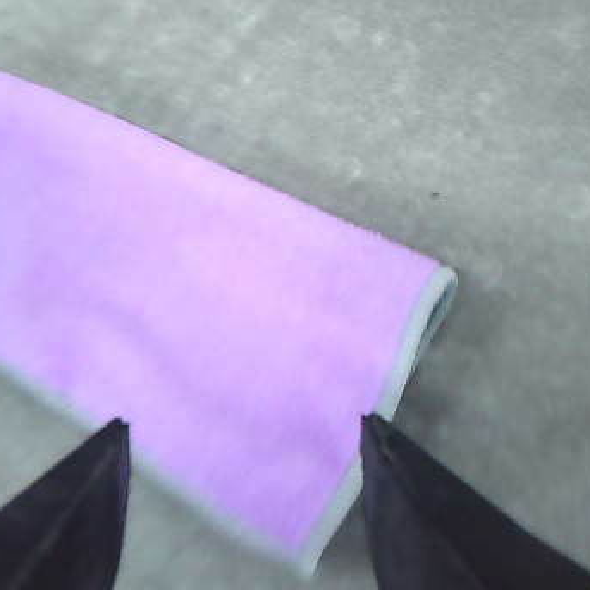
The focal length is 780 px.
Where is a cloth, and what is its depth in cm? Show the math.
Pixel: (160, 293)
Opposite edges: (71, 414), (202, 159)
Span in the image = √((202 - 71)² + (414 - 159)²) = 287 px
Real span ≈ 10.9 cm
Depth = focal length · real span / span in the image = 780 · 10.9 / 287 = 29.6 cm
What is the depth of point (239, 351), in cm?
27.3
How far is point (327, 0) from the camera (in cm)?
34.7
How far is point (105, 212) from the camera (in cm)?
30.6
